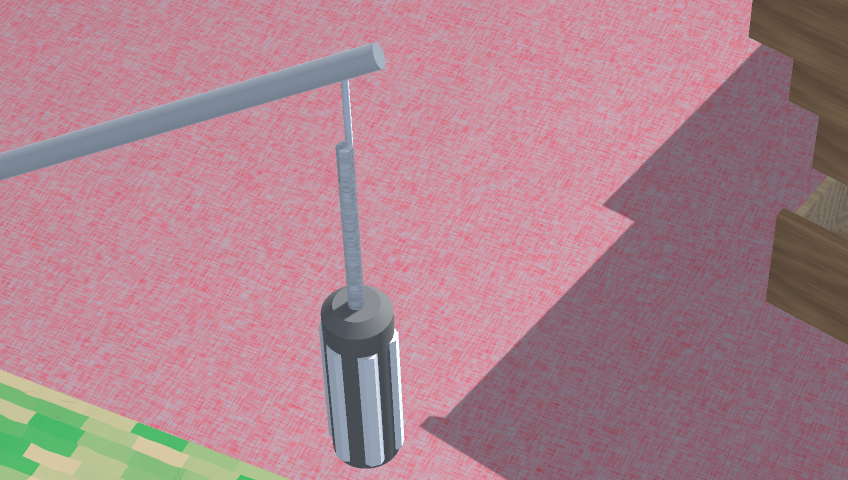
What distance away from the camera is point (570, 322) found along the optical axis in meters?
2.24

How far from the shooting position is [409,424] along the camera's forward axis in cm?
216.1

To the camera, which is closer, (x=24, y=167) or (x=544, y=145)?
(x=24, y=167)

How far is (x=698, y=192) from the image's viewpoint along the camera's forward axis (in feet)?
7.75

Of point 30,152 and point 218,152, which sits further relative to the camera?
point 218,152

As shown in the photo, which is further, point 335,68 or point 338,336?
point 338,336

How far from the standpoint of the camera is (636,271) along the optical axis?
90.06 inches

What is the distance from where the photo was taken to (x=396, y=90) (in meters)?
2.48

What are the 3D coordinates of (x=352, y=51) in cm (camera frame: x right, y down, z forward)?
(-1.6, -4.1, 48.4)

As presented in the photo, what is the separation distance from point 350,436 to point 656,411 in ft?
5.30

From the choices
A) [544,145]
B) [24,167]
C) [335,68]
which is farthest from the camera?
[544,145]

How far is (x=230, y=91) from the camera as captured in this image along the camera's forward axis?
49.5 cm

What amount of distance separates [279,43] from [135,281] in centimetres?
38.5

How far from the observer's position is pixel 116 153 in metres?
2.42

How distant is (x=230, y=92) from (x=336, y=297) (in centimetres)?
7.3

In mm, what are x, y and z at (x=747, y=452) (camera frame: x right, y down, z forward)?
(311, 205, 2127)

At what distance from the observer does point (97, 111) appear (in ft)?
8.10

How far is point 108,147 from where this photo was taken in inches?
20.03

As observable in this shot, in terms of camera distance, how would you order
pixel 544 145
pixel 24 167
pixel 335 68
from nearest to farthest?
pixel 335 68, pixel 24 167, pixel 544 145

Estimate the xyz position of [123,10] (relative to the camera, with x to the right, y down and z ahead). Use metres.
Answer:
(-0.351, -0.268, 2.584)

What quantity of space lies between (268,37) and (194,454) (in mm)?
1540

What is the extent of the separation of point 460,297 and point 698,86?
407mm
